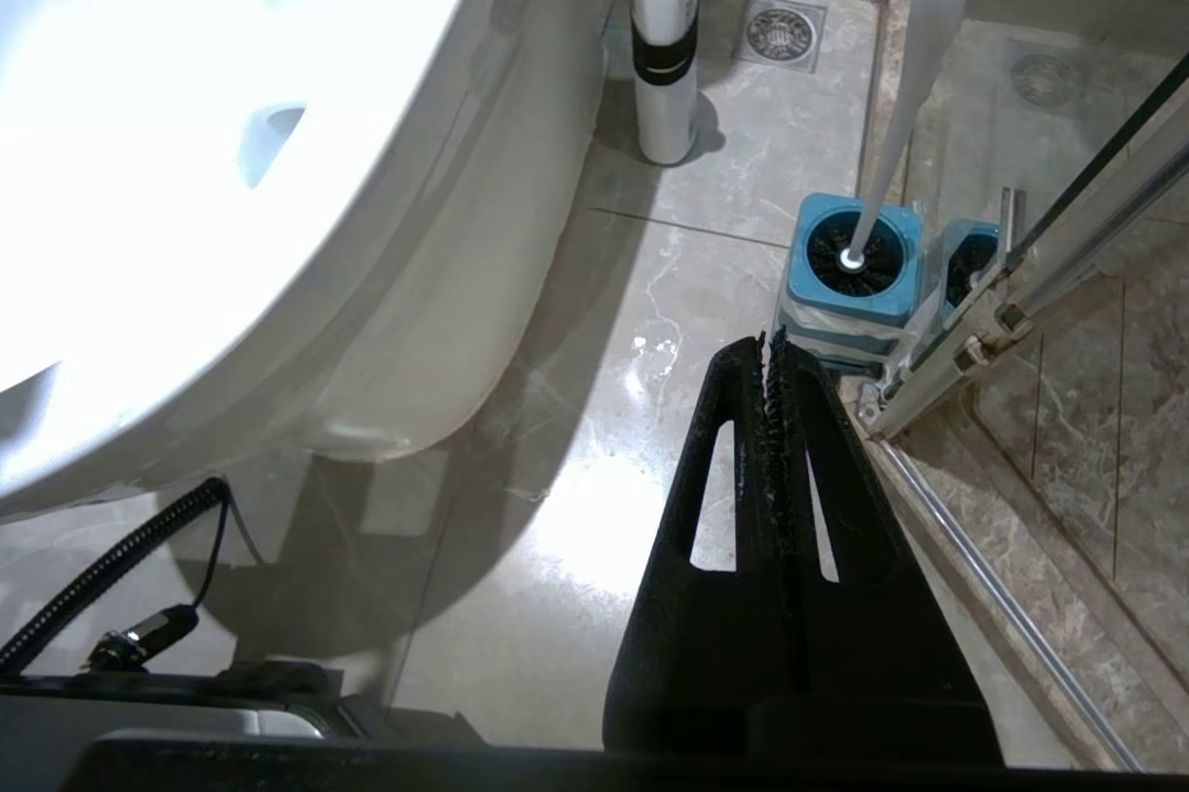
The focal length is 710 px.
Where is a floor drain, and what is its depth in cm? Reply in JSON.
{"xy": [1044, 75], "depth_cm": 81.6}
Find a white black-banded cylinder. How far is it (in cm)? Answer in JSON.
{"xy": [667, 139], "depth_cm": 74.6}
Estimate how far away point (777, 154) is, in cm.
80.1
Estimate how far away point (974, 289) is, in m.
0.414
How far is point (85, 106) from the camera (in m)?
0.467
